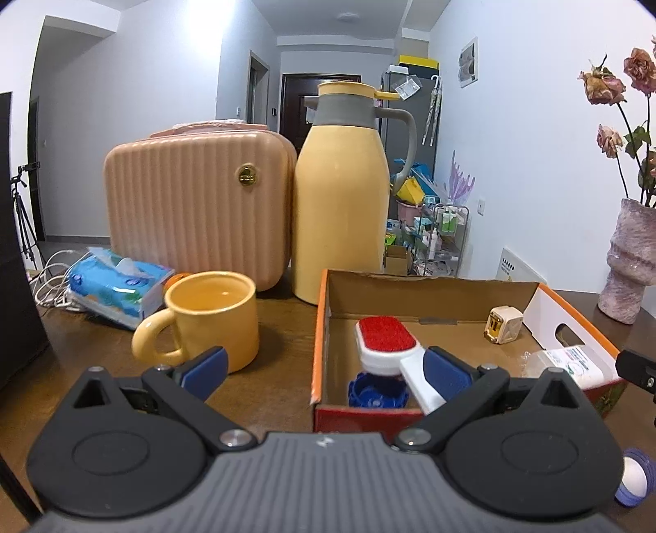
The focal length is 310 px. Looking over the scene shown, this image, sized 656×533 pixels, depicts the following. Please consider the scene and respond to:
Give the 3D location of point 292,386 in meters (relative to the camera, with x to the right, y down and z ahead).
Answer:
(-0.034, 0.113, 0.290)

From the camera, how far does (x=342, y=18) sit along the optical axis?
2.877 meters

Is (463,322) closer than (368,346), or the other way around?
(368,346)

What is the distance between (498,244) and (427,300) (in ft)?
4.379

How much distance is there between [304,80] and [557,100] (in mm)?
4079

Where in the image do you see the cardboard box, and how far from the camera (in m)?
[430,287], 0.393 m

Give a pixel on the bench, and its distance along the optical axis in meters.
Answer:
(282,349), 0.346 meters

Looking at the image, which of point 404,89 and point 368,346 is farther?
point 404,89

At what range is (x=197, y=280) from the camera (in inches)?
13.12

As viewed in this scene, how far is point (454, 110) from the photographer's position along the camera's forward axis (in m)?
2.114

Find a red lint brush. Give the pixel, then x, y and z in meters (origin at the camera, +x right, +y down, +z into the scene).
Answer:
(387, 340), at (0.056, 0.062, 0.272)

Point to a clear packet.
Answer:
[574, 365]

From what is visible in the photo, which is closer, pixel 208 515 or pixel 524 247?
pixel 208 515

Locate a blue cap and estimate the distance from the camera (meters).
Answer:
[377, 392], 0.259 meters

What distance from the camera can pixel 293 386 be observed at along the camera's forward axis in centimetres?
29.0

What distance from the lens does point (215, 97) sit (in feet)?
7.256

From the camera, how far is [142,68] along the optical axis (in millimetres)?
2070

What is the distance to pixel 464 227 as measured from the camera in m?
1.910

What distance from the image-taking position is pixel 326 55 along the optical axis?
3770 mm

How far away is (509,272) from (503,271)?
54mm

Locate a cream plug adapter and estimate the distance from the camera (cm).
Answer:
(503, 325), 34.6 cm

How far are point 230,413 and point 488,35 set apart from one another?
7.314ft

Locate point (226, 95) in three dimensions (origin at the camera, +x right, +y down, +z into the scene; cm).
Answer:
(-94.1, -168.1, 243.5)
